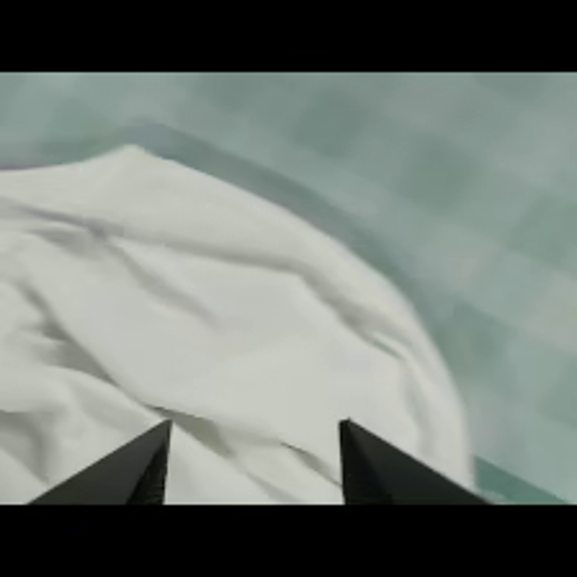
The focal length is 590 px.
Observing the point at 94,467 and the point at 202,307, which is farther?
the point at 202,307

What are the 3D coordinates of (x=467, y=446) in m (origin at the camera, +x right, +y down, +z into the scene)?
(0.127, 0.074, 0.346)

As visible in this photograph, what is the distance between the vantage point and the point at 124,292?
379 millimetres

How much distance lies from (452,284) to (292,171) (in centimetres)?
12.0

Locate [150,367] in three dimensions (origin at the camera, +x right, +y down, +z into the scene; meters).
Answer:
(-0.063, 0.029, 0.370)

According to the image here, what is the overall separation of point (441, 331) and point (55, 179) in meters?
0.267

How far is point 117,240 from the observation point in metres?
0.381

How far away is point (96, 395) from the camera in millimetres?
371

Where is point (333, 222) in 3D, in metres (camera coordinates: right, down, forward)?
(0.051, -0.061, 0.363)

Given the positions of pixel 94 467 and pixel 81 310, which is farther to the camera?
pixel 81 310

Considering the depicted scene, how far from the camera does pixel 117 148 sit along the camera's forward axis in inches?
15.61

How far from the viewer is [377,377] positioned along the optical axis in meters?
0.357

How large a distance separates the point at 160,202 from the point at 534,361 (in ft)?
0.812

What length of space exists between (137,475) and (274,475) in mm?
229

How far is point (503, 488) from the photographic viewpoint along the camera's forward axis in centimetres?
34.3

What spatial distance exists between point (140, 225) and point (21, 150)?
0.110 metres

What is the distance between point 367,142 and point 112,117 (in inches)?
6.75

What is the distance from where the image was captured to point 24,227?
1.272ft

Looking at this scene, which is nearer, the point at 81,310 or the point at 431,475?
the point at 431,475

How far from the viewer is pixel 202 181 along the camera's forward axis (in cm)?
37.9

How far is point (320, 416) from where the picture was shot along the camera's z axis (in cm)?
36.3
